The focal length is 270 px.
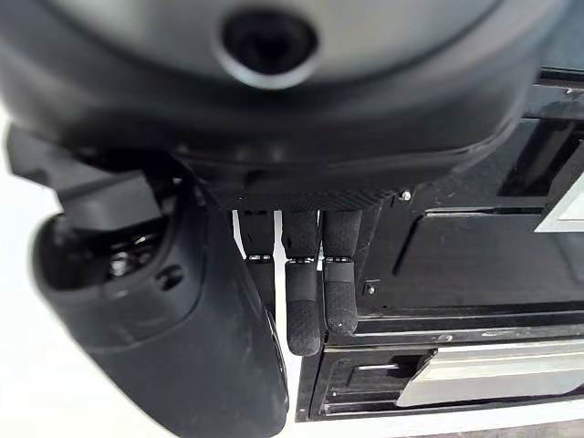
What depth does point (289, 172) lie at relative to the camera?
6.3 centimetres

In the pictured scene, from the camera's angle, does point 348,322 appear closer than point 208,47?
No

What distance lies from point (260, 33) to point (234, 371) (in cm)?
7.9

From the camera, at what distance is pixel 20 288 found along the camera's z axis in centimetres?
16.9

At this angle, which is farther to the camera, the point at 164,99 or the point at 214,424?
the point at 214,424

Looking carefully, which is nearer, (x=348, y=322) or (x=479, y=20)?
(x=479, y=20)

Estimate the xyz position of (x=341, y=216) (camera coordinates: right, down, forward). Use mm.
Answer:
(23, -6, 125)

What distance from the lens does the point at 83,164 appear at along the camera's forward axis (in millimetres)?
50

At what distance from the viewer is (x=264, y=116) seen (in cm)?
5.0

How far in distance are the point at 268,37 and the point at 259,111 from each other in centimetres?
1.1

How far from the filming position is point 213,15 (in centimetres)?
4.2

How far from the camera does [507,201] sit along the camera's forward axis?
164 mm

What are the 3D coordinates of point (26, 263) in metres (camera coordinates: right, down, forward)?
(-0.149, 0.019, 0.153)

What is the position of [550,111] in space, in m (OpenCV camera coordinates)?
(0.120, -0.054, 0.125)

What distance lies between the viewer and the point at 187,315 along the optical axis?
0.057 metres

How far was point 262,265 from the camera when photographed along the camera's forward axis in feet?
0.446

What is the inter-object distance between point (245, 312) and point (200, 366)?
0.017 meters

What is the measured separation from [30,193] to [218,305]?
0.121 m

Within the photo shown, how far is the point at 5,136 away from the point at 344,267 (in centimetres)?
14.2

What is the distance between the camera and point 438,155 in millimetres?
63

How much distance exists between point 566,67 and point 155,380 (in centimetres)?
18.3

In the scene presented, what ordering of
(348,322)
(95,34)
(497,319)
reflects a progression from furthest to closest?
1. (497,319)
2. (348,322)
3. (95,34)

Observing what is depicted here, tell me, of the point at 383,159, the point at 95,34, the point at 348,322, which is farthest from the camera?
the point at 348,322
